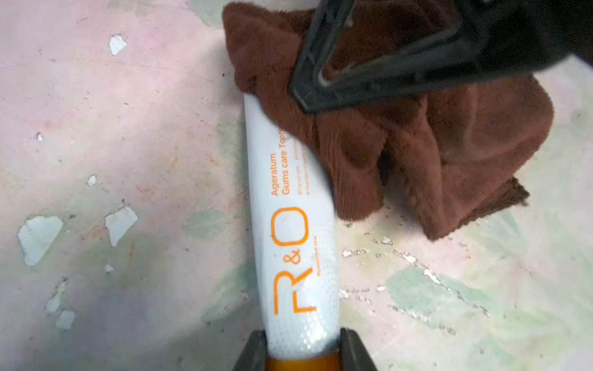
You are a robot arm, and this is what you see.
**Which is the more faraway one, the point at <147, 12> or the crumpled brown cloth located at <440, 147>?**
The farther one is the point at <147, 12>.

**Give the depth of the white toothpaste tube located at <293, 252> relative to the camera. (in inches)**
Close to 3.8 inches.

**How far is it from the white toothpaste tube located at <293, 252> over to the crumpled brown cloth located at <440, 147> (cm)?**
It's about 7.4 centimeters.

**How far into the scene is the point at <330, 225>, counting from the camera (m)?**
The camera is 0.105 meters from the point at <330, 225>.

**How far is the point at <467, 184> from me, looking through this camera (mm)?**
The depth is 107 millimeters.

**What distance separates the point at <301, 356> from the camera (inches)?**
Depth: 3.3 inches.

